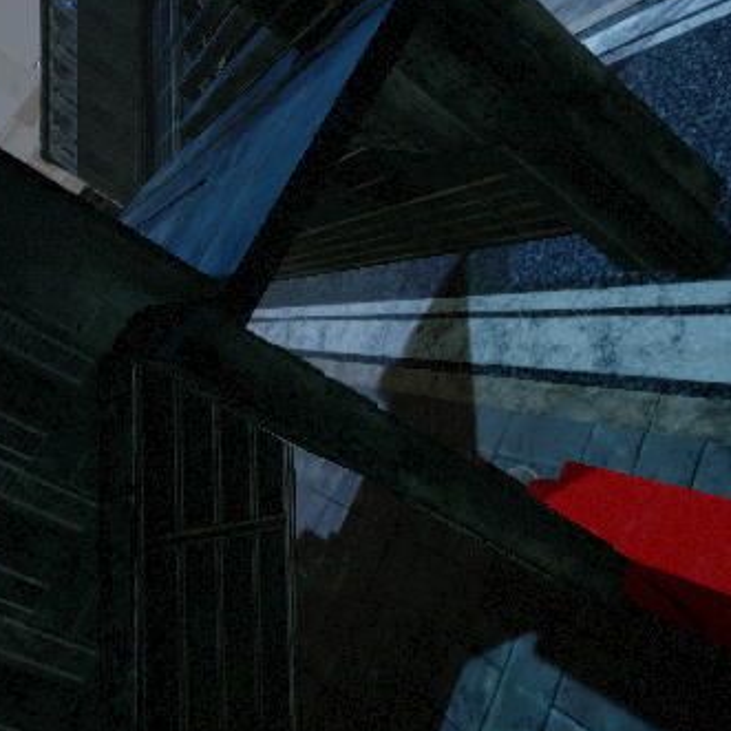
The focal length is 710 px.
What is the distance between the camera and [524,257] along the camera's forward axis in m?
6.53

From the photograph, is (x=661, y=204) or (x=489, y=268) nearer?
(x=661, y=204)

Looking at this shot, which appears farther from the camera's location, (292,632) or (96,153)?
(96,153)

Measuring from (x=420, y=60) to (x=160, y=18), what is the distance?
180 inches

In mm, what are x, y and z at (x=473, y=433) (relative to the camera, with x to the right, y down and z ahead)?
(865, 500, 5839)

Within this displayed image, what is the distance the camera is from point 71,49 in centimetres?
632

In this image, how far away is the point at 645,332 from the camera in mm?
4901

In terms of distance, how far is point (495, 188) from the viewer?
311 cm

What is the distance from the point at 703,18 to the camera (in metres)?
6.02

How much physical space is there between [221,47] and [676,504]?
333 cm

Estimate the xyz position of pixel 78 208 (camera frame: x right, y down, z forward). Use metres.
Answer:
(-0.65, -0.36, 1.56)

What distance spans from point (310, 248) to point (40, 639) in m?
3.27

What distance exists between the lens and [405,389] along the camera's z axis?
7.09 metres

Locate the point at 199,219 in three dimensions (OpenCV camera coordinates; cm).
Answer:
(-63, -57, 264)

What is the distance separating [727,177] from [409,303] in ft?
12.3

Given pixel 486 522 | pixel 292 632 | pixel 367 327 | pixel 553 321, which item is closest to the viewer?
pixel 486 522

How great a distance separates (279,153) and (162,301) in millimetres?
614

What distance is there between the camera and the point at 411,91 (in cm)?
238

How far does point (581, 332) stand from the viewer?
5.43 m

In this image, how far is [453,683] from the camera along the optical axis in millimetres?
4831

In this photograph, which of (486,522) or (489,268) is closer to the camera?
(486,522)

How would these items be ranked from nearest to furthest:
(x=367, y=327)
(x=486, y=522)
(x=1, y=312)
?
(x=486, y=522) → (x=1, y=312) → (x=367, y=327)

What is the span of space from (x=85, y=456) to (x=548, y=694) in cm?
300
